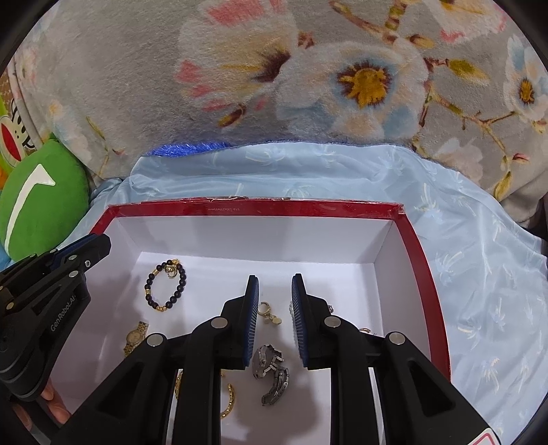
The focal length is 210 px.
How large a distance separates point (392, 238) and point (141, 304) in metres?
0.284

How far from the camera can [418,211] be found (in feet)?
0.736

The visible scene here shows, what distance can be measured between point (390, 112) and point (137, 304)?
16.48 inches

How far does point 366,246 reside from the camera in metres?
0.199

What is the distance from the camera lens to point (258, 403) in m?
0.138

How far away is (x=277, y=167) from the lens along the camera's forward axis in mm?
283

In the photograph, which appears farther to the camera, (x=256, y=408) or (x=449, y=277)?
(x=449, y=277)

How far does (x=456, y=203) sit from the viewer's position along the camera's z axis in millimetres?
225

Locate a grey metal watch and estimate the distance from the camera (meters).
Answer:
(277, 387), 0.143 meters

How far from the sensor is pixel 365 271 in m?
0.219

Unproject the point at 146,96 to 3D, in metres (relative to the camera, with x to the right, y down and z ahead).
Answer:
(-0.205, -0.213, 0.241)

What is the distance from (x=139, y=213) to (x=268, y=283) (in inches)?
6.49

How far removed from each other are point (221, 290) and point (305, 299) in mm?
149

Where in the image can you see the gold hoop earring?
(269,313)

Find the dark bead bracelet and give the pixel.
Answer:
[168, 286]

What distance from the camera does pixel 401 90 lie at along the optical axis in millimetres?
197

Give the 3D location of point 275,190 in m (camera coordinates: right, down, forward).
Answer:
(0.000, -0.053, 0.283)

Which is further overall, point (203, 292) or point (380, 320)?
point (203, 292)

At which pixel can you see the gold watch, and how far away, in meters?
(135, 337), 0.174 meters

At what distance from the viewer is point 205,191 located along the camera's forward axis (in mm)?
307
